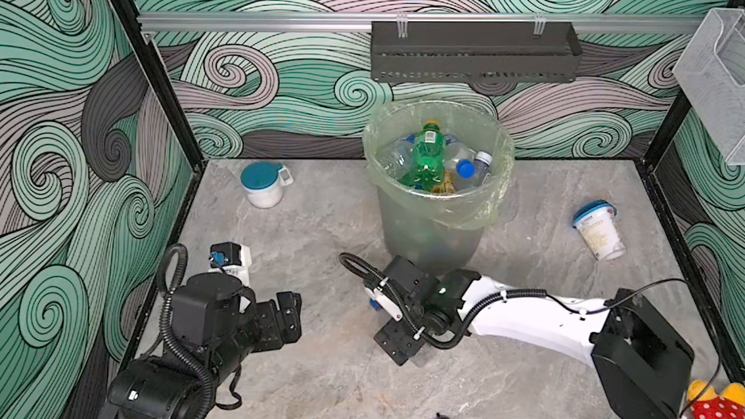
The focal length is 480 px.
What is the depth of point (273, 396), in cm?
85.7
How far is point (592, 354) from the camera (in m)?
0.469
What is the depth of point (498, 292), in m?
0.594
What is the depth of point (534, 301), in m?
0.554
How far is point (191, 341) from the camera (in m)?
0.484
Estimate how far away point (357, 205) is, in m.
1.145
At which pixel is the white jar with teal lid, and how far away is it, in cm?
(263, 182), 108.4 cm
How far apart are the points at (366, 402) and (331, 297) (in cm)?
22.5
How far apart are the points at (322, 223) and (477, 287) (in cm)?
57.1
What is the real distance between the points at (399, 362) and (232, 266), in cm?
33.5
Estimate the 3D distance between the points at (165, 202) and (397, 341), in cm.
69.4
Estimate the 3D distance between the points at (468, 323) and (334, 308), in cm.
45.1
